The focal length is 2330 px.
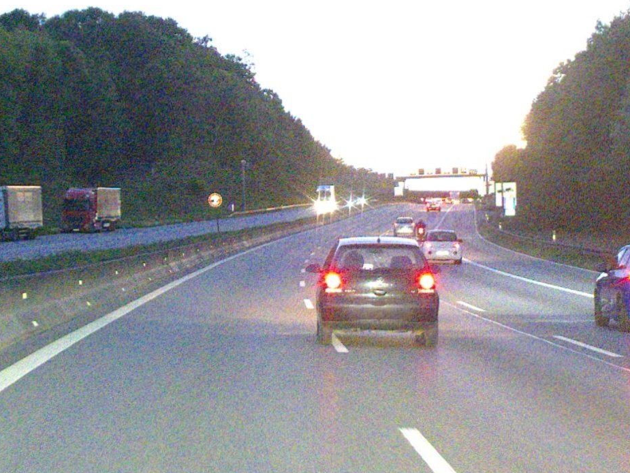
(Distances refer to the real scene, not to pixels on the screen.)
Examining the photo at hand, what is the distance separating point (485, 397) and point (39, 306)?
1203 centimetres

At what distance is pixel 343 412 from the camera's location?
1957cm

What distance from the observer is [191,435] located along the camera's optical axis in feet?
57.2

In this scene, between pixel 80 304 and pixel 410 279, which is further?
pixel 80 304

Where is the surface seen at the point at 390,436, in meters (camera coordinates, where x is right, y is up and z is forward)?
(0.57, -1.50, 17.59)

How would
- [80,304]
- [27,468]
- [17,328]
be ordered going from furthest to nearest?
[80,304]
[17,328]
[27,468]

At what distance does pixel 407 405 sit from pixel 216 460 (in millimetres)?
5217

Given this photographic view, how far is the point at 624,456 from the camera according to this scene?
1631cm

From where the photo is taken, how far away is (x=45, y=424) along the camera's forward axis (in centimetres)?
1804

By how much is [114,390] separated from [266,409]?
2.56 m

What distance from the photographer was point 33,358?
2656 centimetres

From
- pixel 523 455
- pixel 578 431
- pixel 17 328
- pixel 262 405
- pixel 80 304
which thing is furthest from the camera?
pixel 80 304

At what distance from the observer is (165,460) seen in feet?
51.2

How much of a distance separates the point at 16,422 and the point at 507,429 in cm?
385

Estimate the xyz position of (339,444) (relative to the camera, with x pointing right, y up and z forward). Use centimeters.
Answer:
(18, -150, 1689)

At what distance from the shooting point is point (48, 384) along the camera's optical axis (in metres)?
22.4

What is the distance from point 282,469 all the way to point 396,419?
13.7 ft

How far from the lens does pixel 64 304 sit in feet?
119

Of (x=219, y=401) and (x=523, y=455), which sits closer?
(x=523, y=455)

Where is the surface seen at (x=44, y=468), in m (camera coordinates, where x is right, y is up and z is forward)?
(-1.73, -1.48, 14.90)

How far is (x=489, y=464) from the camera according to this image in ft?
51.1

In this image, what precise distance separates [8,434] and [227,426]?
6.11ft

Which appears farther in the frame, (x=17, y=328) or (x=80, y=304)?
(x=80, y=304)
